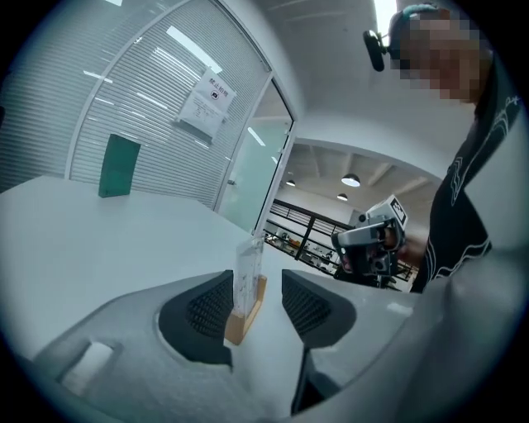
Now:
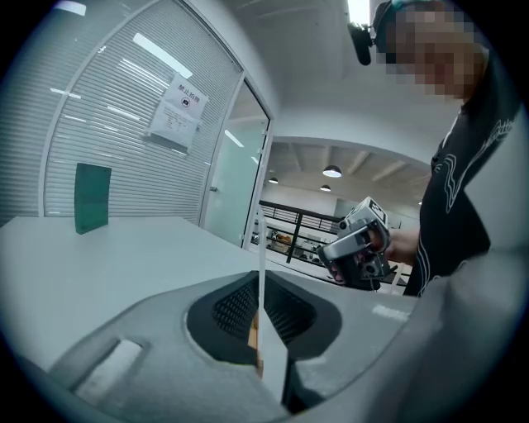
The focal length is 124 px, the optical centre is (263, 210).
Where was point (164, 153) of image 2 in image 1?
[190, 140]
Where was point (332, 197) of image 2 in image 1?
[348, 207]
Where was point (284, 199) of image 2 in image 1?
[299, 202]
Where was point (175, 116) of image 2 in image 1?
[204, 106]
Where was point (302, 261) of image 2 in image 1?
[308, 266]
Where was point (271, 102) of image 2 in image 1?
[296, 104]
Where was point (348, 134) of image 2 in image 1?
[370, 142]
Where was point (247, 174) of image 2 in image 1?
[265, 173]
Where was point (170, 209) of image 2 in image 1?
[188, 193]
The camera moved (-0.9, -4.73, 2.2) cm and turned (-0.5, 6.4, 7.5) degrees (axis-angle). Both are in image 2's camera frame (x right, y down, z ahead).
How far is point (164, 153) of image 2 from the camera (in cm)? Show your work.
Match in image 1: (190, 140)
Lens distortion: too large to triangulate
Estimated depth: about 64.7 cm
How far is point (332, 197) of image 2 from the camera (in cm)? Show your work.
Match in image 1: (348, 207)
Lens distortion: too large to triangulate
Estimated depth: about 520.3 cm
